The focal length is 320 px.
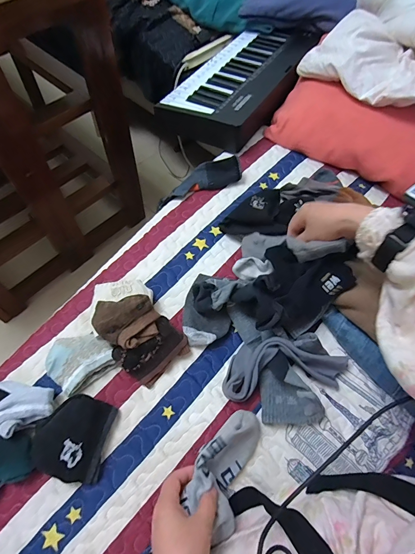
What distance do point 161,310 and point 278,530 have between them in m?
0.319

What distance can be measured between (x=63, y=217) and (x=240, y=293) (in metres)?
0.617

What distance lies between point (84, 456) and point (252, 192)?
0.523 m

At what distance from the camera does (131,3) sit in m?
1.017

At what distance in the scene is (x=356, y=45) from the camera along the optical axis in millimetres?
668

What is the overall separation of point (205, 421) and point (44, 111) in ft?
3.929

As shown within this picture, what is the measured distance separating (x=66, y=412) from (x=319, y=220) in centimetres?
40.8

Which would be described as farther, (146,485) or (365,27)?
(365,27)

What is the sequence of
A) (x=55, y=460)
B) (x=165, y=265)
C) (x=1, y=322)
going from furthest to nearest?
1. (x=1, y=322)
2. (x=165, y=265)
3. (x=55, y=460)

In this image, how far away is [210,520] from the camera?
0.354m

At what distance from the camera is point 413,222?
35.8cm

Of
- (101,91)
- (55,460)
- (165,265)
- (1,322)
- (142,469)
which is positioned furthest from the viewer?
(1,322)

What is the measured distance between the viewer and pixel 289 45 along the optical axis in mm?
849

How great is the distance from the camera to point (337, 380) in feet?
1.604

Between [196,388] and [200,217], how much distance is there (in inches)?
11.90

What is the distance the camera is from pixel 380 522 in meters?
0.350

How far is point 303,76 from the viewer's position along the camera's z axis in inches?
28.71

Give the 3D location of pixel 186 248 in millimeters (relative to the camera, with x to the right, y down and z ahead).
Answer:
(-37, -49, 569)

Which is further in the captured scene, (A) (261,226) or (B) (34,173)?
(B) (34,173)

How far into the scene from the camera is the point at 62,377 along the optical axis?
1.461ft

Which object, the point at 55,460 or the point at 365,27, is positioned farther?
the point at 365,27

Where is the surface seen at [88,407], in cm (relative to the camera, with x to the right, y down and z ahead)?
(-15.5, 17.0, 42.2)

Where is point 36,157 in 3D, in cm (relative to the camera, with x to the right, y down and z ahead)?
(-37.1, -25.9, 70.2)
